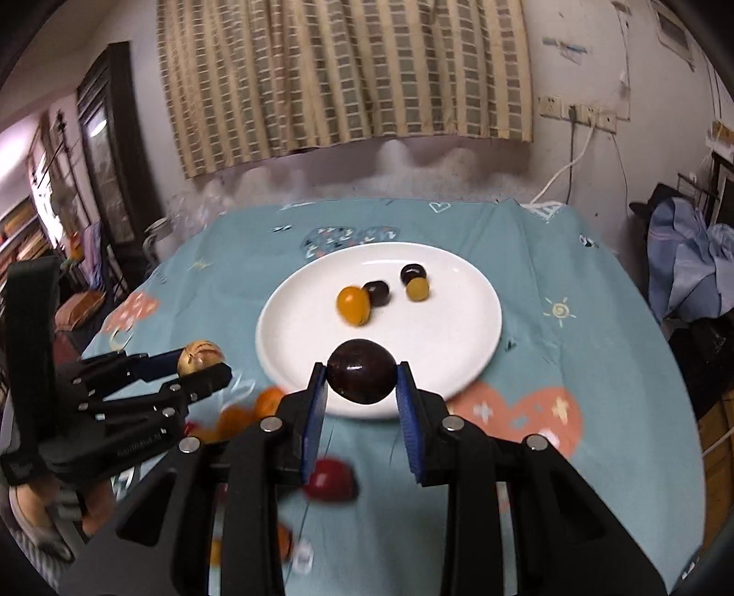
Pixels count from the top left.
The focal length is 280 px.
Operator: What is the depth of the white plate at (447, 336) relative to the red fruit at (332, 482), as seen from the camera: farther or closer?
Robot: farther
Operator: In terms of the image's left and right, which way does the red fruit at (332, 482) go to reach the white plate at (447, 336)?
Robot: right
Operator: From this view, does the orange-yellow fruit at (353, 300) appear narrower than 8.1 centimeters?
Robot: yes
Operator: Image-space vertical direction needed to move the red fruit at (332, 482) onto the orange-yellow fruit at (353, 300): up or down?
Robot: up
Operator: For moving the white plate at (447, 336) to the red fruit at (332, 482), state the direction in the image: up or down.
Robot: down
Operator: would the red fruit at (332, 482) travel farther from the camera or closer to it on its way to the orange-yellow fruit at (353, 300)?
Robot: farther
